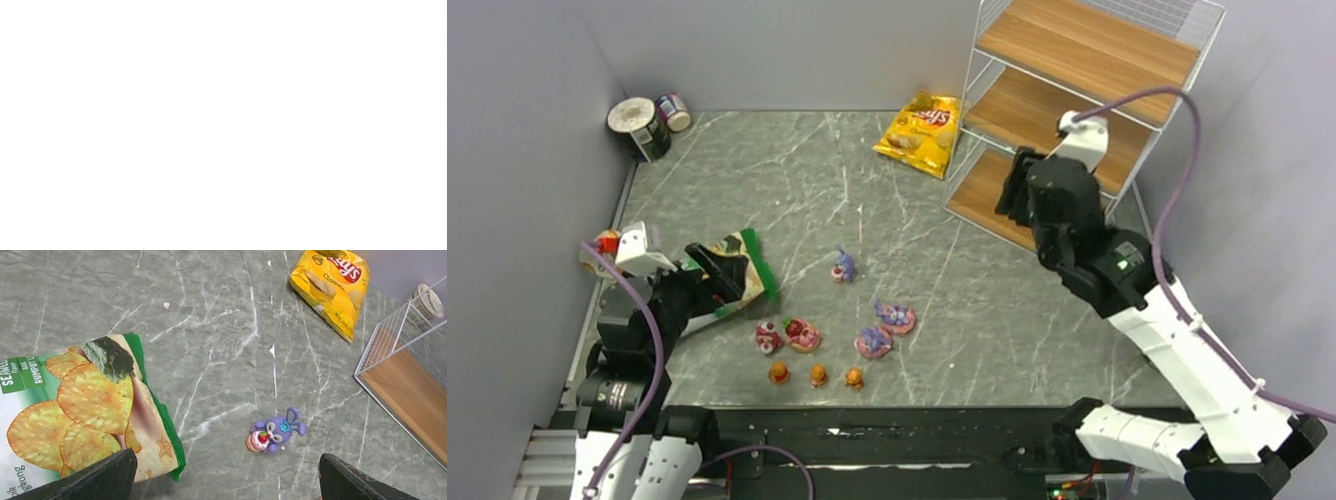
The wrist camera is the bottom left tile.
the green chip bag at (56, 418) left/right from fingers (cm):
left by 13.6
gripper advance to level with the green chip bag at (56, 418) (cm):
7.7
